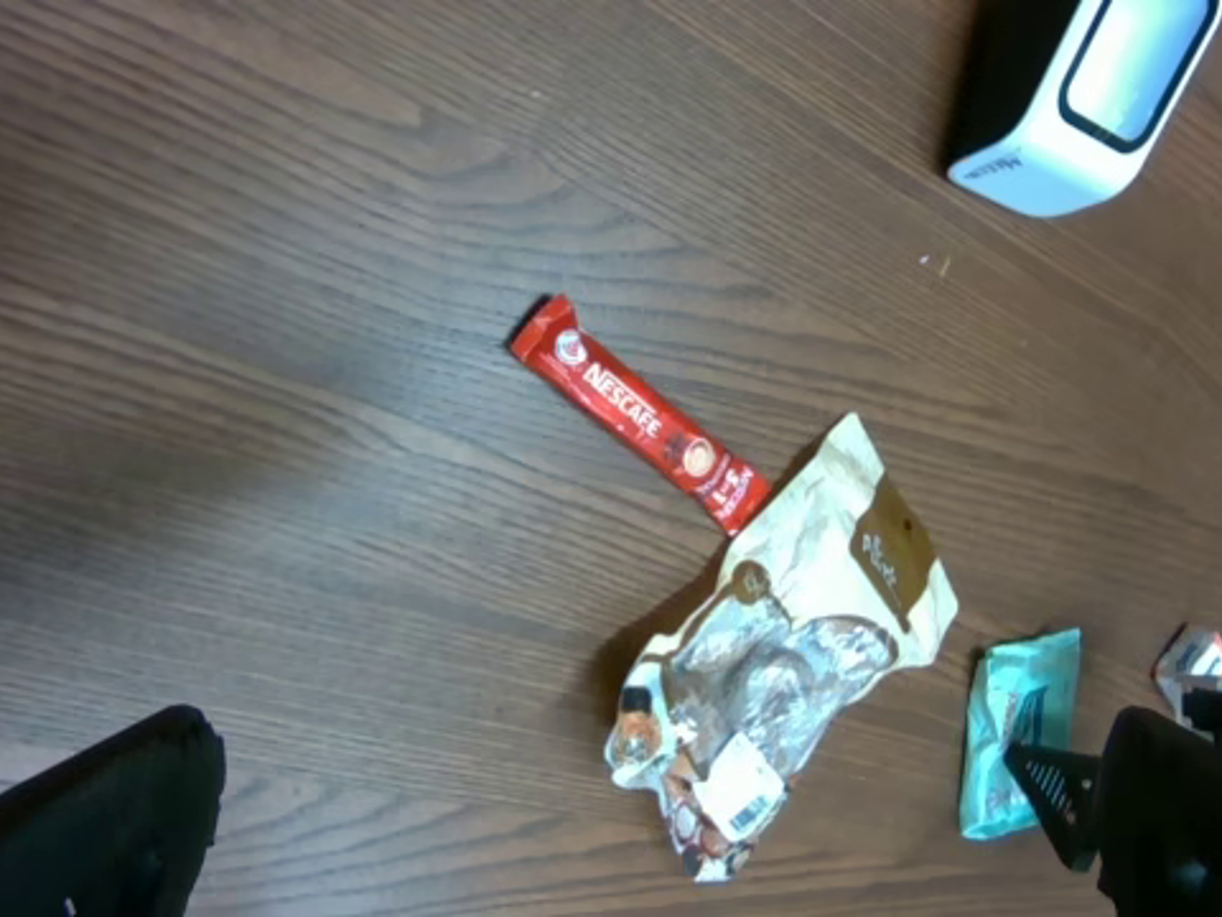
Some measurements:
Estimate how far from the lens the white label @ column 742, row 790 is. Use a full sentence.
The camera sees the white label @ column 742, row 790 at a depth of 41.7cm.
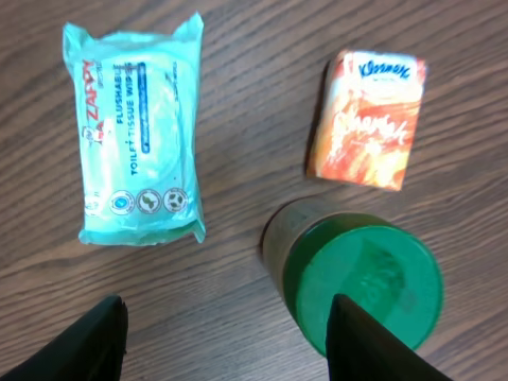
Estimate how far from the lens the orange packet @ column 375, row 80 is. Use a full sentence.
The camera sees the orange packet @ column 375, row 80 at a depth of 19.5cm.
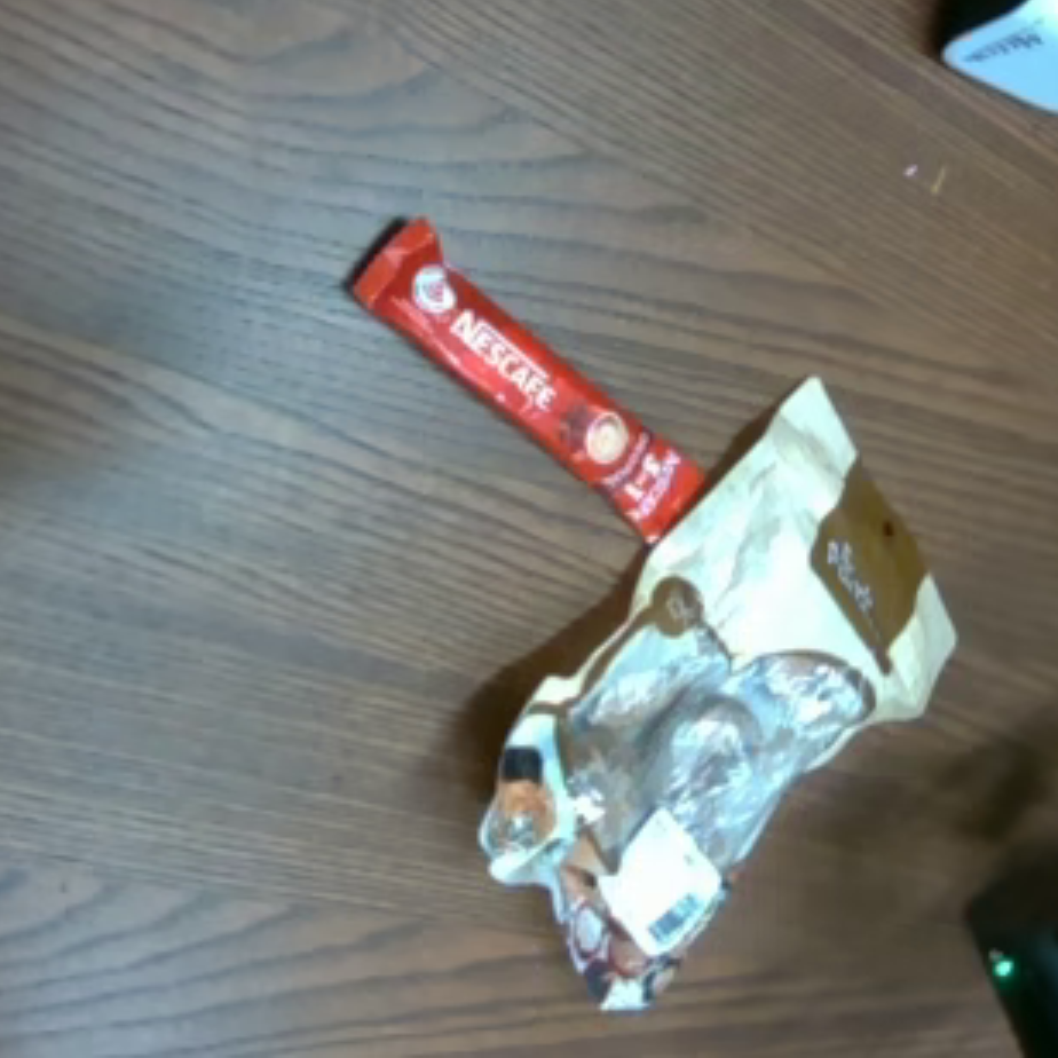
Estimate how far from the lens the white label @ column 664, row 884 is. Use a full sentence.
The camera sees the white label @ column 664, row 884 at a depth of 41.8cm.
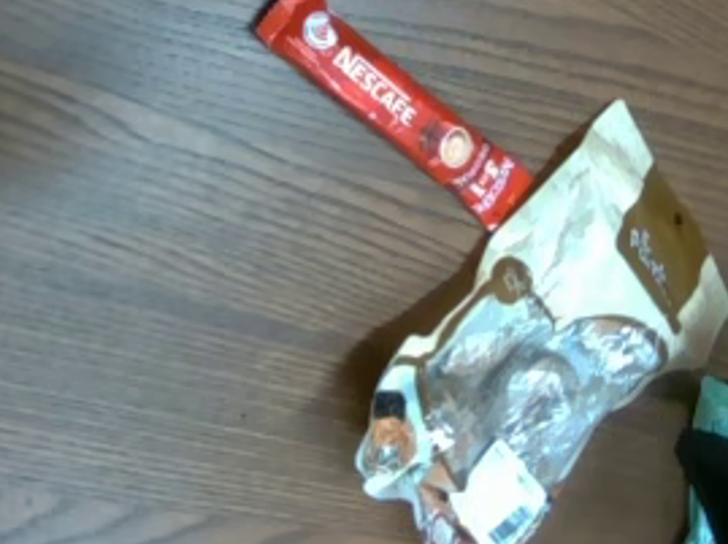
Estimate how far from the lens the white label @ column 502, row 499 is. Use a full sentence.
The camera sees the white label @ column 502, row 499 at a depth of 41.7cm.
